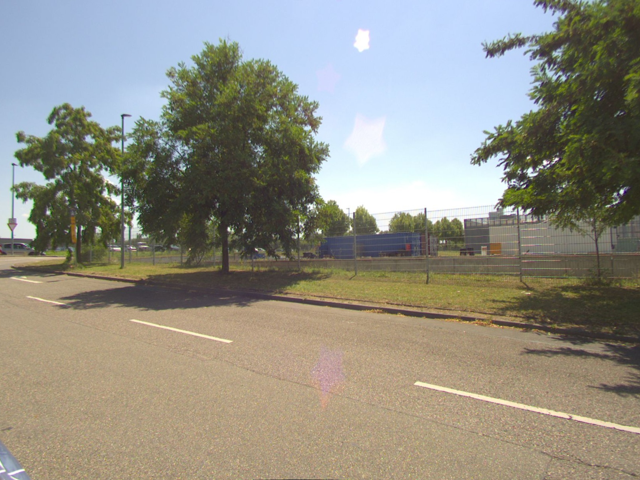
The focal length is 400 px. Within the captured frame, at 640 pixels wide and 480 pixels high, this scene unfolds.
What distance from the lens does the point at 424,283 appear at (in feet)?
36.1

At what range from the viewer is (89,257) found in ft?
82.9

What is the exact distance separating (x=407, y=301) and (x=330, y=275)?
5118 mm

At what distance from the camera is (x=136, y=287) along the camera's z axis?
13.0m

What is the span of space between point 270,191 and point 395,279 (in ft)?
15.8

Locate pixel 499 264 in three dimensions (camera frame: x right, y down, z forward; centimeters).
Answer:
(534, 70, 1220)

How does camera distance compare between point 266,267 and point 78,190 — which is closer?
point 266,267

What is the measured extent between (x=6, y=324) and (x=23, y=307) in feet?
7.37

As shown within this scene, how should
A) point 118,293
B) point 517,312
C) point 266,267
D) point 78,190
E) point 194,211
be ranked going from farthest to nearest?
point 78,190 > point 266,267 > point 194,211 > point 118,293 > point 517,312

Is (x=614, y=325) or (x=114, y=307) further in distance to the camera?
(x=114, y=307)

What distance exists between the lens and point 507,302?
822cm

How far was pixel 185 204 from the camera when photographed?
468 inches

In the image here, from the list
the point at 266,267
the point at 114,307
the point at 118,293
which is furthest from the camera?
the point at 266,267

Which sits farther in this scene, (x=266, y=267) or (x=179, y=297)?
(x=266, y=267)

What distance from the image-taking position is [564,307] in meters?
7.64

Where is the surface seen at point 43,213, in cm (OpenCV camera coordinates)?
(-1528, -142, 2134)

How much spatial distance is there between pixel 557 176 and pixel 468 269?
16.2ft

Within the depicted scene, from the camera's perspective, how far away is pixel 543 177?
25.0ft

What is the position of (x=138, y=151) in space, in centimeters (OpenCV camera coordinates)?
(-588, -277, 1259)

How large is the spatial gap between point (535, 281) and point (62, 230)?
22.1 metres

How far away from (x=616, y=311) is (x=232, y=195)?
936 cm

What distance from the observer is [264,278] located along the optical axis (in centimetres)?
1349

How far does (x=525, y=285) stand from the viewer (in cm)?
984
